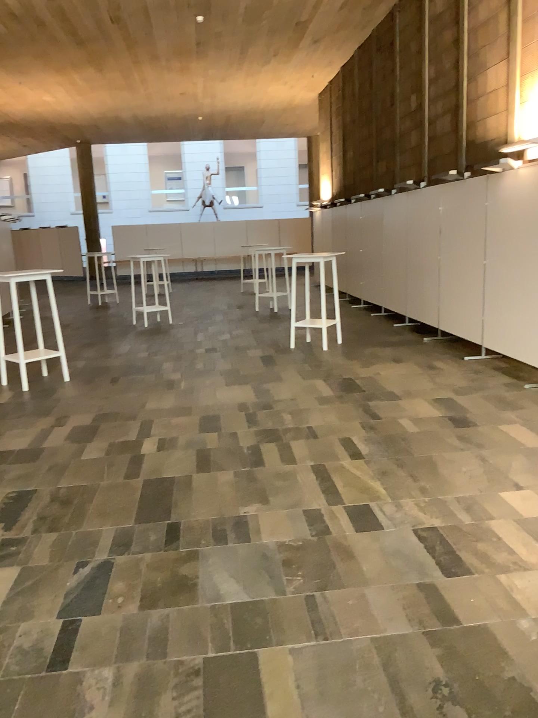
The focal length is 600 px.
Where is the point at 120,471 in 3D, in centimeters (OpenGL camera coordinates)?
(-94, -77, -382)

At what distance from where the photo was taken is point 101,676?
6.74 ft

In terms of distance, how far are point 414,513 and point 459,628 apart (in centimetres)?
92

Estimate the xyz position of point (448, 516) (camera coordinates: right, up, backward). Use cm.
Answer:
(93, -84, -306)

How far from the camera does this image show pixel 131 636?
2242 mm

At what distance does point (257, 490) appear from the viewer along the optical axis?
346cm

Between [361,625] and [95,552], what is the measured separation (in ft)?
4.36

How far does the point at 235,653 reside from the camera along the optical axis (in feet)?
6.97

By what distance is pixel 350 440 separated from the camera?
4.20m

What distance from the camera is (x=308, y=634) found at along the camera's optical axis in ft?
7.25

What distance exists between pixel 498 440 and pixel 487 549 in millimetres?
1466

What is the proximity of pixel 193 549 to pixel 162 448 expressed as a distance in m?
1.41

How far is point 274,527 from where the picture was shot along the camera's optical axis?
3029mm

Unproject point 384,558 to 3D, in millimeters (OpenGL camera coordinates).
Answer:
(525, -936, -2699)

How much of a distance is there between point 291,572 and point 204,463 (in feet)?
4.61

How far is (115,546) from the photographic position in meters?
2.90

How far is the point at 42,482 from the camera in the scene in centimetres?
371
